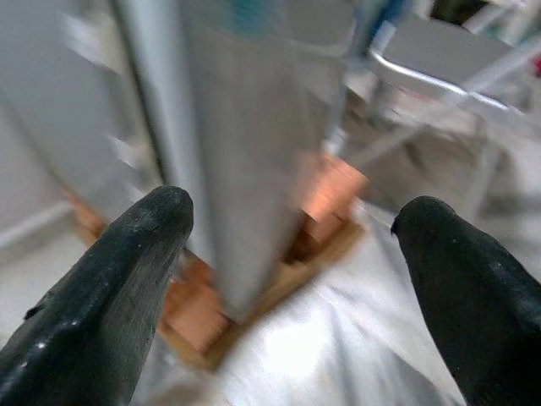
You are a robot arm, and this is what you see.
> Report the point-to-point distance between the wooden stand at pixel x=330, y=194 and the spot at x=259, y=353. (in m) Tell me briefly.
Looks like 0.420 m.
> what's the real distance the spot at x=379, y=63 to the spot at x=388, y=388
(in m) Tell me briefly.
Roughly 0.732 m.
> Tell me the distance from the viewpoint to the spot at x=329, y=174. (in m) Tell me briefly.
Roughly 0.915 m.
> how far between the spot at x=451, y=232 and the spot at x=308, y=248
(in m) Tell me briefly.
0.839 m or so.
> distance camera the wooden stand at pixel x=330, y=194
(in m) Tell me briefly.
Maybe 0.897 m.
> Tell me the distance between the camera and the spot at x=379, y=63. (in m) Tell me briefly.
The camera is 0.813 m from the spot at x=379, y=63.
